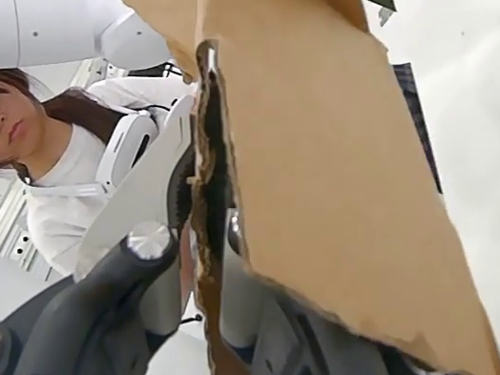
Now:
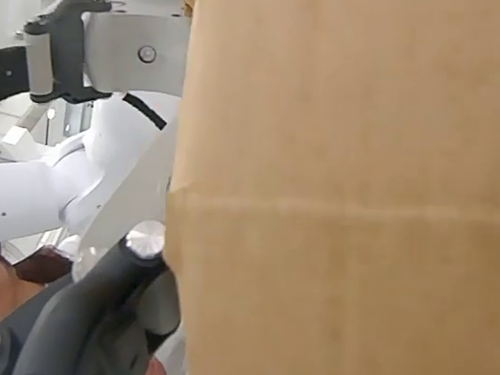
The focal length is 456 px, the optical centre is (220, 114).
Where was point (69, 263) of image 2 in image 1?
[98, 105]
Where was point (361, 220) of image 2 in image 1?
out of view
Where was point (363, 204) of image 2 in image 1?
out of view
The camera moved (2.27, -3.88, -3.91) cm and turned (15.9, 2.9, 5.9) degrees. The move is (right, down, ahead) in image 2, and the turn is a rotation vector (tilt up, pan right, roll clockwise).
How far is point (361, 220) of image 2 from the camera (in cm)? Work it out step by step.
Match in image 1: out of view, so can't triangulate
Estimated depth ≈ 5.5 cm
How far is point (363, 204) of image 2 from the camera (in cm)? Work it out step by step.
Match in image 1: out of view, so can't triangulate
Estimated depth ≈ 5.6 cm
